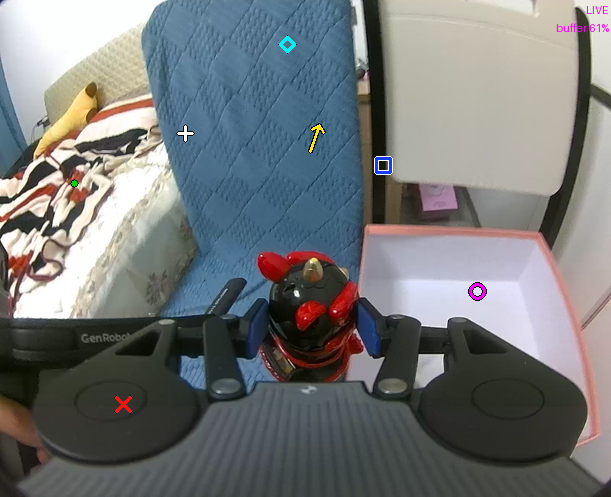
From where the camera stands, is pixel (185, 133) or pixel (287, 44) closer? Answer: pixel (287, 44)
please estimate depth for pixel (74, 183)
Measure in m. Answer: 0.619
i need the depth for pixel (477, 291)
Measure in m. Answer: 0.419
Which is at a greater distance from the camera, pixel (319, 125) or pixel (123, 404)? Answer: pixel (319, 125)
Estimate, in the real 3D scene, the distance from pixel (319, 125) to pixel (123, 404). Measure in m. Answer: 0.370
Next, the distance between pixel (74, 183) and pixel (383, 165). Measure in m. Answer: 0.868
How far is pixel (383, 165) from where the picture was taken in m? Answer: 0.370
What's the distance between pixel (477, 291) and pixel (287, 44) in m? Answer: 0.478
